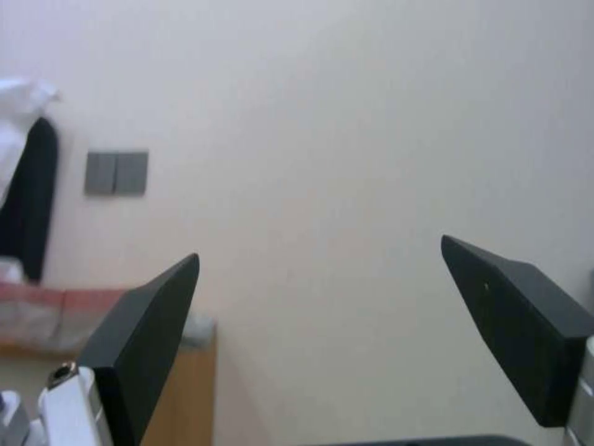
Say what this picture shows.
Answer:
Two dark gripper fingers reach in from either side in front of a blurry pale wall, with a grey panel on the wall and a brown, box-like object at the lower left.
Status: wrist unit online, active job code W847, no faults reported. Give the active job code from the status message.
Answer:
W847
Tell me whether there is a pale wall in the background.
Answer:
Yes, a pale wall fills most of the background.
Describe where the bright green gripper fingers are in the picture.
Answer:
The gripper fingers are black rather than bright green, and they are at the left and right sides of the picture.
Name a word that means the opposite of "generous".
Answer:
A word that means the opposite of "generous" is "stingy".
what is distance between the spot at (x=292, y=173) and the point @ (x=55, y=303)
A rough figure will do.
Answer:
516 millimeters.
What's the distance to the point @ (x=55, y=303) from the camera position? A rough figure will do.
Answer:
392 millimeters.
